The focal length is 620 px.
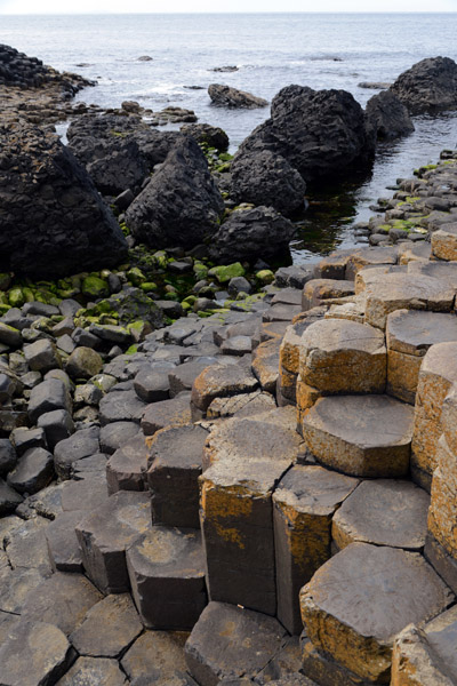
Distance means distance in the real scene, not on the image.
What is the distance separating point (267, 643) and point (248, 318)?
5.28 meters

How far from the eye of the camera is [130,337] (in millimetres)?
9094

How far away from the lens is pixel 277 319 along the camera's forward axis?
683cm

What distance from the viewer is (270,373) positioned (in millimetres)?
4770

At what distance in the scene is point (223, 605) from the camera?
3.73m

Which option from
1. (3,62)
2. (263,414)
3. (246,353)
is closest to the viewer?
(263,414)

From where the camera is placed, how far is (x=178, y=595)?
383 cm

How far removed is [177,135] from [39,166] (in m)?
9.07

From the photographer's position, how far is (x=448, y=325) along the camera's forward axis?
376 cm

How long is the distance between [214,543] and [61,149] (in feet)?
31.1

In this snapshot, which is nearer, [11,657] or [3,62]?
[11,657]

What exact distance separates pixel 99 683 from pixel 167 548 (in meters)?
0.85

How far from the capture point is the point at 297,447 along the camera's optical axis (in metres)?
3.79

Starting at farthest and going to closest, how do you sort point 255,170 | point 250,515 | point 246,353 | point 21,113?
point 21,113 → point 255,170 → point 246,353 → point 250,515

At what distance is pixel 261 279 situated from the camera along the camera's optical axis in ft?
38.6

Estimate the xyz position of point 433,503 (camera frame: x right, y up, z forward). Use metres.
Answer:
(0.96, -0.75, 2.87)

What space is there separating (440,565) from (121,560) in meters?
2.13

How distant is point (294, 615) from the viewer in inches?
137

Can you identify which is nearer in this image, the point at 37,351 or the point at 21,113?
the point at 37,351

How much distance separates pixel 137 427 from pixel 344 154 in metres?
15.3

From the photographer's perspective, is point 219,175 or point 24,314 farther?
point 219,175

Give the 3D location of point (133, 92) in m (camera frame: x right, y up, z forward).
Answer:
(-6.94, 18.25, 44.78)

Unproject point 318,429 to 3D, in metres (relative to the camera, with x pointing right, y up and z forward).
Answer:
(0.51, -0.49, 3.48)
